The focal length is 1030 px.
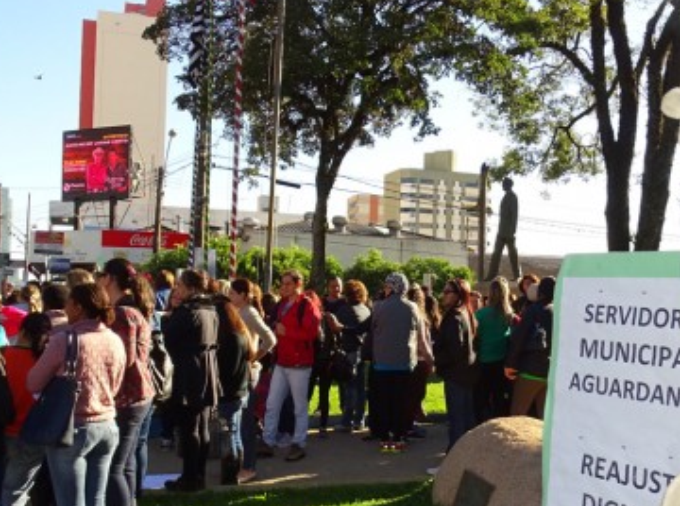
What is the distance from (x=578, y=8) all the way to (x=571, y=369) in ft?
43.9

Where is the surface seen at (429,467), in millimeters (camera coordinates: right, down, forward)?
(923, 2204, 10539)

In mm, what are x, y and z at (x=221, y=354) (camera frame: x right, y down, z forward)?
(-1021, 879, 9047)

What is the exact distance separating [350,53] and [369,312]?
465 inches

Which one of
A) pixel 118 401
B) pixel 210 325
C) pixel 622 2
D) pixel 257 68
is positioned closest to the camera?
pixel 118 401

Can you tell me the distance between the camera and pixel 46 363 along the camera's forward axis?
245 inches

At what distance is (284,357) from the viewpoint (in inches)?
418

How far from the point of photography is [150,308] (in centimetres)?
808

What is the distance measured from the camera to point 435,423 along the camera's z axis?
13990 millimetres

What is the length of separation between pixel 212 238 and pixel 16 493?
121 ft

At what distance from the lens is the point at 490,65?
20677 mm

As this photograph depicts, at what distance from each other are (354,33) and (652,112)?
29.7 ft

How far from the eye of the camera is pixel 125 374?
7411 mm

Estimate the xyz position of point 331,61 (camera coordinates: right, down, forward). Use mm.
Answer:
(-193, -4490, 24113)

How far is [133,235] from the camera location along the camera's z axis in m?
59.4

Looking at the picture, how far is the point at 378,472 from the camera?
10.2 metres

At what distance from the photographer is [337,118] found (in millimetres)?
27417

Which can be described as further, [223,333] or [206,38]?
[206,38]

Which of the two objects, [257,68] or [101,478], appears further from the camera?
[257,68]

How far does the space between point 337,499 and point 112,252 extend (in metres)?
50.3

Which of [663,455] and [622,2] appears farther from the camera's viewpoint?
[622,2]

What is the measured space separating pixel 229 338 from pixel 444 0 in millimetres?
16440

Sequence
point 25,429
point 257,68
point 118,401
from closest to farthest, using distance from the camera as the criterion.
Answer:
1. point 25,429
2. point 118,401
3. point 257,68
